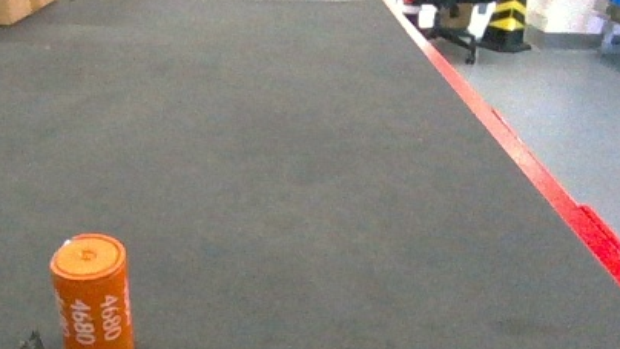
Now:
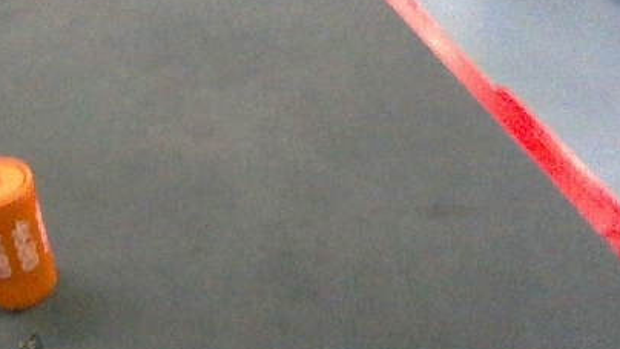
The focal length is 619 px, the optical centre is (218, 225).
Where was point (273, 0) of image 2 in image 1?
[359, 102]
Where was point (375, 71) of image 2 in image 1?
[455, 179]
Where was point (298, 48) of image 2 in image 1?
[380, 150]
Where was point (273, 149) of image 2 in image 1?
[350, 247]
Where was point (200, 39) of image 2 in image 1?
[285, 133]
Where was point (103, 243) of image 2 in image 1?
[180, 322]
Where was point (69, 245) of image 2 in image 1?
[148, 320]
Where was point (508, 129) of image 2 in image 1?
[591, 250]
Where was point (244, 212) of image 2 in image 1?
[317, 307]
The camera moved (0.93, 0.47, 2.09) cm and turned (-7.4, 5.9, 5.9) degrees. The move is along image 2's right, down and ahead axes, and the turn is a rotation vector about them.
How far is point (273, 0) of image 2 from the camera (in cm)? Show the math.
In image 1: (359, 102)
Lens distortion: small
Corrected for the turn = (359, 102) rotated by (7.4, -5.9, -5.9) degrees = (279, 8)
Disparity in y = 8 - 0 = 8 px, too small to triangulate
Estimated depth: about 82.0 cm
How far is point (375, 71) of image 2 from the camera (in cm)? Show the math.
In image 1: (455, 179)
Lens distortion: small
Corrected for the turn = (455, 179) rotated by (7.4, -5.9, -5.9) degrees = (379, 80)
Disparity in y = 80 - 71 = 9 px, too small to triangulate
Estimated depth: about 64.6 cm
